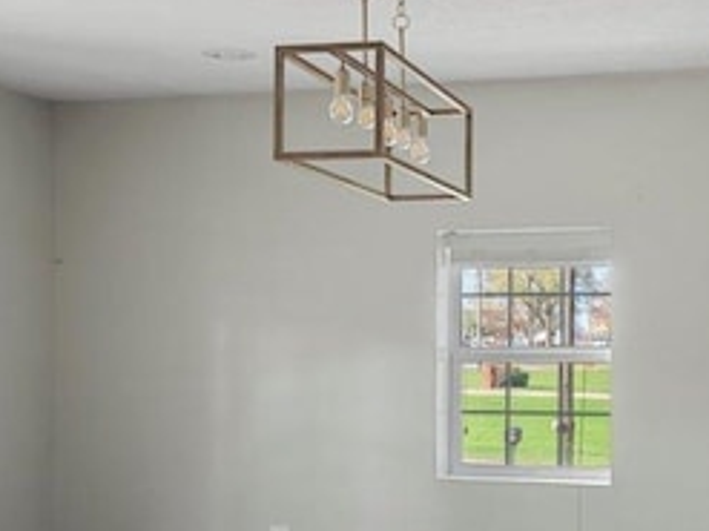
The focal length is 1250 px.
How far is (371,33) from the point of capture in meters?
4.65

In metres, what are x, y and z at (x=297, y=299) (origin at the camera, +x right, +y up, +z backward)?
(-0.26, -0.16, -5.77)

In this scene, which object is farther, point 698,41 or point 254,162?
point 254,162

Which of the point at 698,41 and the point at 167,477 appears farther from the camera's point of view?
the point at 167,477

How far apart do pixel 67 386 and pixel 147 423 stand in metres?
0.46

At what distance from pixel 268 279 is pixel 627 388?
1.72 meters

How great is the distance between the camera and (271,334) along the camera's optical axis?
229 inches

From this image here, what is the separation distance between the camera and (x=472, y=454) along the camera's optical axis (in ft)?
18.3

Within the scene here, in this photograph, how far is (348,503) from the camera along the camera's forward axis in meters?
5.61

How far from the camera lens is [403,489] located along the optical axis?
553 centimetres

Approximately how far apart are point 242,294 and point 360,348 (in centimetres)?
63

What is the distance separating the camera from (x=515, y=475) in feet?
18.0

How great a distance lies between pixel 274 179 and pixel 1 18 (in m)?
1.55

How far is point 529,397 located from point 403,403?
0.57 meters

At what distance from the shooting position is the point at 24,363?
19.6ft

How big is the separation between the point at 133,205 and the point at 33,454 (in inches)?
50.0

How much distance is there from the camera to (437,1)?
4281 mm

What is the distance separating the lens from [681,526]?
510 centimetres

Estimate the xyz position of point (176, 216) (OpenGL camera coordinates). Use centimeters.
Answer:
(-83, 22, -601)

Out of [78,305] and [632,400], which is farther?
[78,305]

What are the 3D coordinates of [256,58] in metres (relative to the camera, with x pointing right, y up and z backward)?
(-0.39, 0.83, -5.20)
